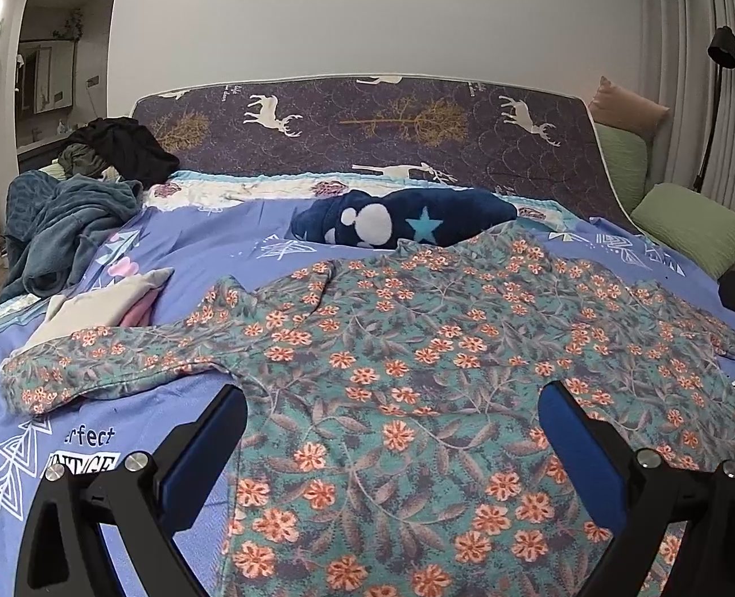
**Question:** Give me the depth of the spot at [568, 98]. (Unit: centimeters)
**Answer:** approx. 112 centimeters

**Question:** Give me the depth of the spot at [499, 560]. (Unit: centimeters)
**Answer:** approx. 13 centimeters

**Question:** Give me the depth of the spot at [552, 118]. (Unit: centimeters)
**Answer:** approx. 111 centimeters

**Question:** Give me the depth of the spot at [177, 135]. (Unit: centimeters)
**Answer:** approx. 111 centimeters

